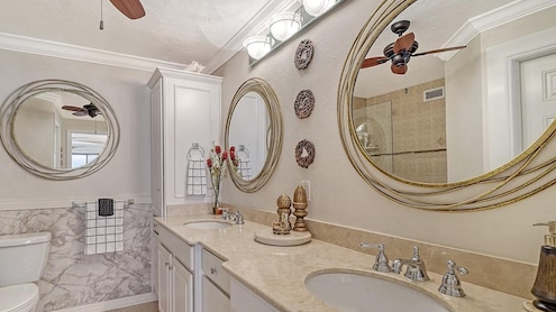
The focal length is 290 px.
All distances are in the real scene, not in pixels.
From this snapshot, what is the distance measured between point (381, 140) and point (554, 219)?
599 millimetres

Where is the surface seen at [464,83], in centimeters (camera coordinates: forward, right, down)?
(108, 62, -24)

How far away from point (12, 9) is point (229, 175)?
1.99 m

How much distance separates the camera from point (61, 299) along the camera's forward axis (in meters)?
2.29

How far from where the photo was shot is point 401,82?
1.28 m

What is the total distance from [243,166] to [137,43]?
4.81 ft

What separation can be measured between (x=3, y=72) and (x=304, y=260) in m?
2.87

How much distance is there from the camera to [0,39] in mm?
2198

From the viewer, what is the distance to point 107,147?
2.60 metres

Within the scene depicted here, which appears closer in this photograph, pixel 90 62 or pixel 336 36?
pixel 336 36

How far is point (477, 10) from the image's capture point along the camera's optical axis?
3.51ft

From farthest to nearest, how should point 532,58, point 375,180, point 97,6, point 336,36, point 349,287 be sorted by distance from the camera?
1. point 97,6
2. point 336,36
3. point 375,180
4. point 349,287
5. point 532,58

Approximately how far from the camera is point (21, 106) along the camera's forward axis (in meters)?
2.27

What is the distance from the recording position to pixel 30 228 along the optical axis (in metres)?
2.21

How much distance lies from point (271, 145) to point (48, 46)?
7.22ft

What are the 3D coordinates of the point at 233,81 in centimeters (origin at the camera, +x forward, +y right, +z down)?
(263, -43, -67)

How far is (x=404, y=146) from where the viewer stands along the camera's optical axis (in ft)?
4.10

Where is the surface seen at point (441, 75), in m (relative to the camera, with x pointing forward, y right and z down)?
(1.14, 0.58, -0.29)

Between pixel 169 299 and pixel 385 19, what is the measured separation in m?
2.12

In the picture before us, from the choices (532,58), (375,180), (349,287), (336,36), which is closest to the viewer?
(532,58)

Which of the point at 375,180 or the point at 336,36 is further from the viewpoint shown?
the point at 336,36

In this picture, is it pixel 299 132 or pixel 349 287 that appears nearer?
pixel 349 287

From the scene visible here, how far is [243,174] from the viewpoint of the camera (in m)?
2.35
